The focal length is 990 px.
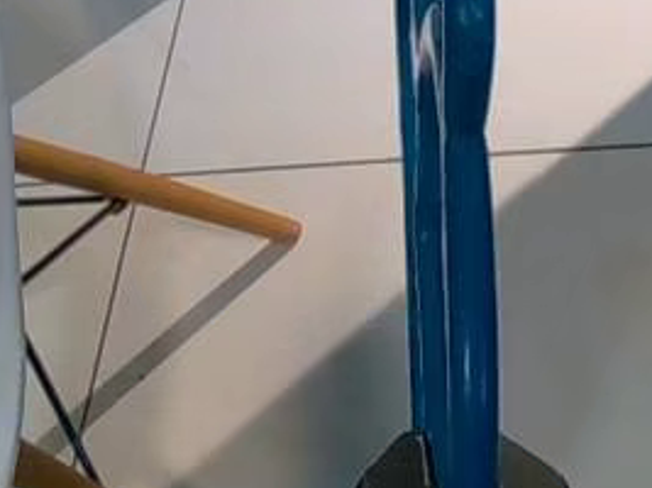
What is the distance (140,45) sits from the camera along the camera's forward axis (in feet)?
3.734

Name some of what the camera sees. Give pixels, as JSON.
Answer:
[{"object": "blue wire hanger", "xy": [443, 201]}]

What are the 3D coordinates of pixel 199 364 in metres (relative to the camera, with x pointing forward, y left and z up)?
(0.917, 0.118, -0.111)

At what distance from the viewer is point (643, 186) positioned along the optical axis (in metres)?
0.827

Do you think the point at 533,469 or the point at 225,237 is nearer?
the point at 533,469

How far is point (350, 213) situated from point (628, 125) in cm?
25.5

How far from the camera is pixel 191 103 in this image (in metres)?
1.069

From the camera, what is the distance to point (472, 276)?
0.080m

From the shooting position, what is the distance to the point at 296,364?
2.864ft

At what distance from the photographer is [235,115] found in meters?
1.036

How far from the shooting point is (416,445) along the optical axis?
0.091 m

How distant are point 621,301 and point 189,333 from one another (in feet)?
1.295

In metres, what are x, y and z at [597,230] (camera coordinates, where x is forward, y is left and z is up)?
(0.823, -0.223, 0.011)

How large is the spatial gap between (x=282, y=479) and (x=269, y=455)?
2.6 cm

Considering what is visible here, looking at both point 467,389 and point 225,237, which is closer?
point 467,389

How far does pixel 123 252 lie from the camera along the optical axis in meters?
1.015

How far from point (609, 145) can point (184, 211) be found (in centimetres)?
38.2
